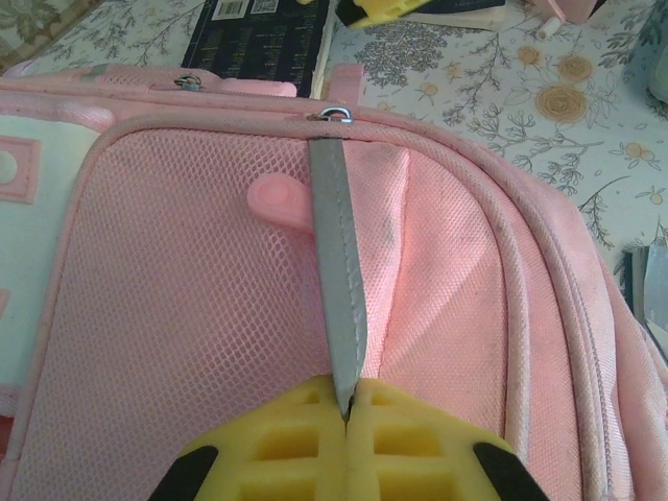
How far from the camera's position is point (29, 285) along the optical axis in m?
0.14

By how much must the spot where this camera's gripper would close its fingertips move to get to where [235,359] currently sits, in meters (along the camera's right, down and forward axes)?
(-0.031, -0.003, 0.024)

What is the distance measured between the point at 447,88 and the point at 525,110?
0.215 feet

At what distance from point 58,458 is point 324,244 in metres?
0.10

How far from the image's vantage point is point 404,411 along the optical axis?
74mm

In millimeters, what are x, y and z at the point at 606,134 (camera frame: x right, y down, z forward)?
(209, -91, 312)

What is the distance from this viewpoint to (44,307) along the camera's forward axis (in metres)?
0.13

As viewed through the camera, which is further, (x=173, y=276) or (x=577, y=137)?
(x=577, y=137)

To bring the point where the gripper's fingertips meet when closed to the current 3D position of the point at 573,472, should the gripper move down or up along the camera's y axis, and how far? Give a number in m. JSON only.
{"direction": "down", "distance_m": 0.029}

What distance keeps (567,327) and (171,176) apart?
13.6 cm

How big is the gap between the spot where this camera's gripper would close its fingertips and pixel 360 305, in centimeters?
2.2

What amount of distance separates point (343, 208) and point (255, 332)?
4.4cm

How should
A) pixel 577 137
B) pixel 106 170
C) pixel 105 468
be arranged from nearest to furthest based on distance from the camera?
pixel 105 468, pixel 106 170, pixel 577 137

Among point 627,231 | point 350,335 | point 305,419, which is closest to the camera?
point 305,419

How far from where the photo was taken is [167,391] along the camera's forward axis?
0.388 feet

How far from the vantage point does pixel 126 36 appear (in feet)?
1.31

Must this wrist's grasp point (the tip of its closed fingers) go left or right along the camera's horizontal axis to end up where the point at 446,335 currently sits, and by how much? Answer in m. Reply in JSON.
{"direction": "right", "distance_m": 0.030}

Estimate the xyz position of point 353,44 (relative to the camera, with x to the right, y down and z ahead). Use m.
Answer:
(0.014, -0.189, 0.370)

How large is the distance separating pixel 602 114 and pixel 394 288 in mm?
303

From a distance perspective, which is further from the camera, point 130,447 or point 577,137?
point 577,137

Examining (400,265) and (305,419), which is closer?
(305,419)

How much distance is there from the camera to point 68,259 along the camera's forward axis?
5.36 inches

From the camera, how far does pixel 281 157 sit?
127 millimetres

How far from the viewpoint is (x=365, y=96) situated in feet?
1.13

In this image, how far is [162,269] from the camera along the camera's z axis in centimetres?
12.7

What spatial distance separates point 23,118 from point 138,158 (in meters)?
0.06

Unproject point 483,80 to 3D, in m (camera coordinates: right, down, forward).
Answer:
(0.123, -0.144, 0.341)
